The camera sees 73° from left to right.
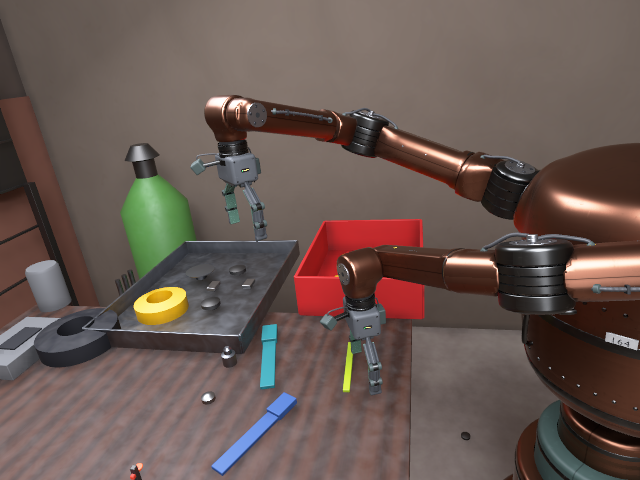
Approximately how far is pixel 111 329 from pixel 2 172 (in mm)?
1398

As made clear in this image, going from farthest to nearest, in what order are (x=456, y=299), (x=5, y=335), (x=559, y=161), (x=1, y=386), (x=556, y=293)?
(x=456, y=299) → (x=5, y=335) → (x=1, y=386) → (x=559, y=161) → (x=556, y=293)

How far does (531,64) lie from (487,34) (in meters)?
0.225

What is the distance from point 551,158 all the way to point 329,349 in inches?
57.49

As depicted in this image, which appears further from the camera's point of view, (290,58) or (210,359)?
(290,58)

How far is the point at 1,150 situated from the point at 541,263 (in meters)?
2.404

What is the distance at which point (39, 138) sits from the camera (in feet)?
7.931

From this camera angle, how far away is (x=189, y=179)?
2.363 meters

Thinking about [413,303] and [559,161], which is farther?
[413,303]

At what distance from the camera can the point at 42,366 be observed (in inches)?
46.89

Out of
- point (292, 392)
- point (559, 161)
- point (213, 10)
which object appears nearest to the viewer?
point (559, 161)

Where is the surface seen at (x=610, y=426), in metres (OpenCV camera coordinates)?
(0.548, 0.352, 0.819)

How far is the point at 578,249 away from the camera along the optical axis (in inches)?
23.25

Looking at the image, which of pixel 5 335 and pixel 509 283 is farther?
pixel 5 335

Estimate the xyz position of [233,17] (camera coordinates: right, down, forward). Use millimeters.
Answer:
(-396, -1019, 1986)

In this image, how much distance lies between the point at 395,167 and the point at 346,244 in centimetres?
63.0

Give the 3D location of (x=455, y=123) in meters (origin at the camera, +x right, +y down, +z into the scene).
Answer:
(0.618, -0.531, 1.978)

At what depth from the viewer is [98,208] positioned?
2.559 meters

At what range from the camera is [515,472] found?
1122mm

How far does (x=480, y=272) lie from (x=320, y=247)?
37.40 inches

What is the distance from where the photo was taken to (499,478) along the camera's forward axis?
1.557 meters

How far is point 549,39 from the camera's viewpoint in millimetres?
1777

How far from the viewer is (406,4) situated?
182.9cm
